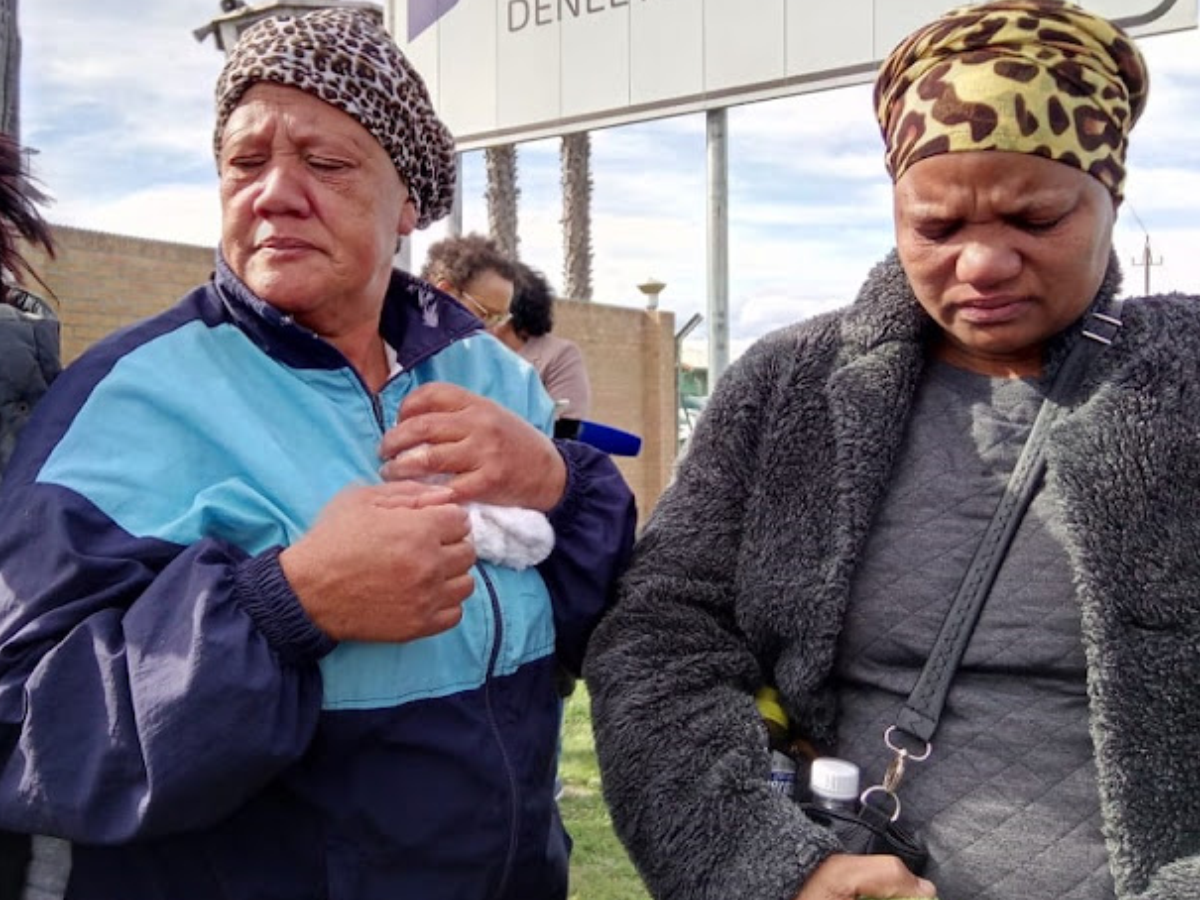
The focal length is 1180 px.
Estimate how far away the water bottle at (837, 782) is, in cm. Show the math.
Opposite edges: (837, 758), (837, 814)
Actual size: about 7.0 cm
Size in the image = 814 - 758 = 56 px
Distance = focal length * actual size / size in the image = 1180 * 7.0 / 56 = 147.5 cm
